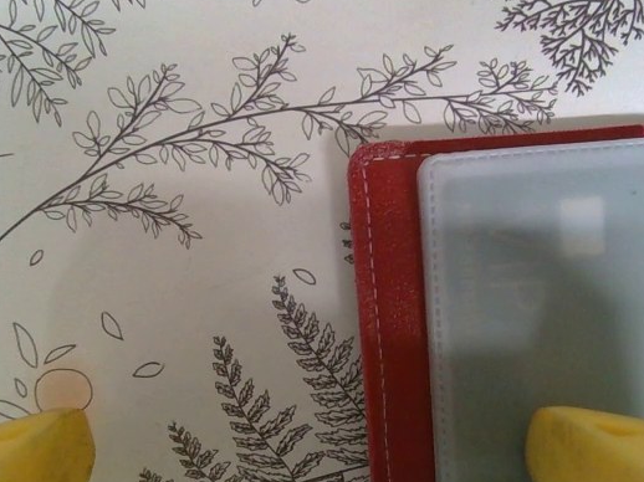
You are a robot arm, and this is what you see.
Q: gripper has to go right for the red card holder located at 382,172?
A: yes
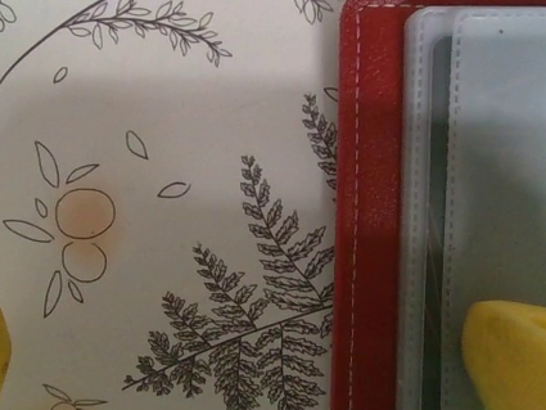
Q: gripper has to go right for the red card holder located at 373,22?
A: yes
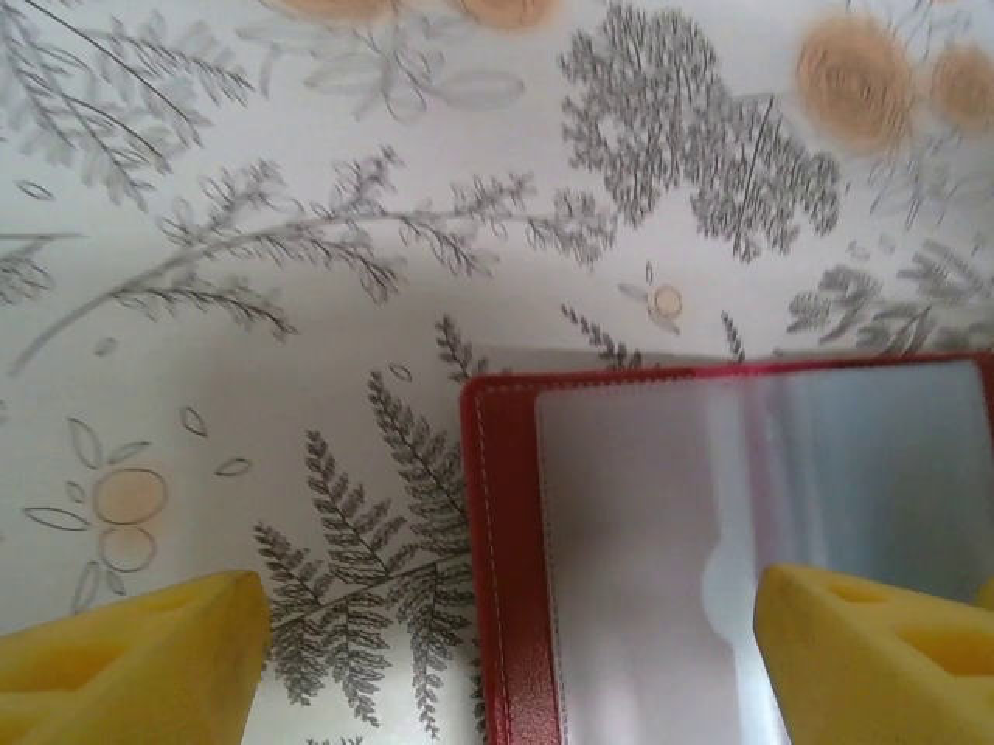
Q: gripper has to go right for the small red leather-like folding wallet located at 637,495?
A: yes
